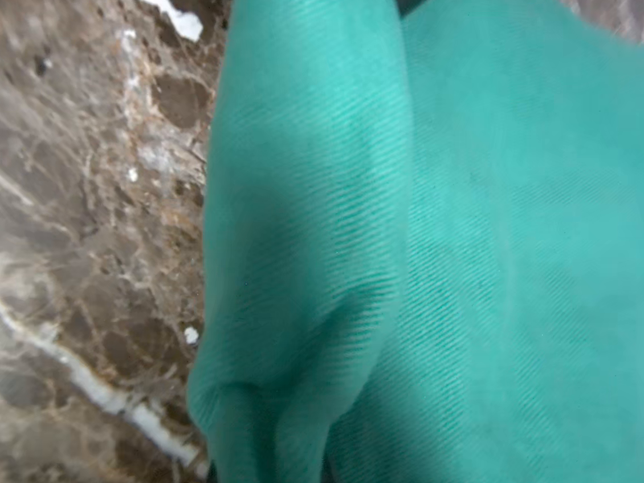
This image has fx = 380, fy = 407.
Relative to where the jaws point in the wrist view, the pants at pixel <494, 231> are three centimetres up.
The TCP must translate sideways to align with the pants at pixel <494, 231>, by eight centimetres right.
